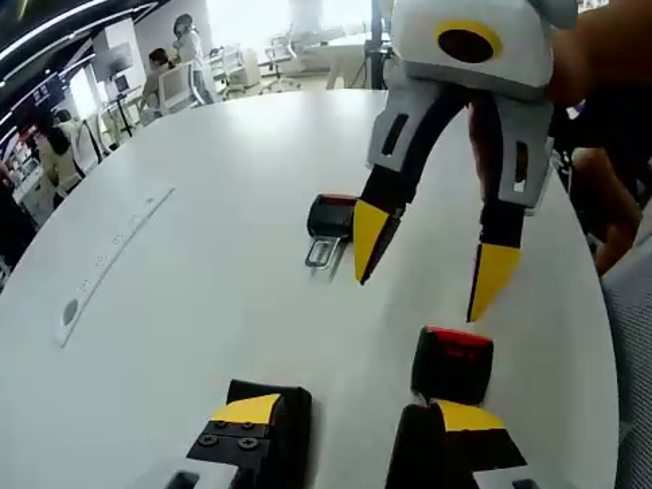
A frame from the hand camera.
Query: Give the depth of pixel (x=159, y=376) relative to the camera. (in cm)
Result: 19.0 centimeters
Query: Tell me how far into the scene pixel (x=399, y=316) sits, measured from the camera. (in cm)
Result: 20.4 centimeters
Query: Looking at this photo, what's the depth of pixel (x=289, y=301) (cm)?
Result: 22.6 centimeters
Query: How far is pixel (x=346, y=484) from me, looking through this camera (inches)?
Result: 5.0 inches
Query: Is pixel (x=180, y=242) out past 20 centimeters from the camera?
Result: yes
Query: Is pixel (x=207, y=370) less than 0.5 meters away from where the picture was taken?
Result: yes
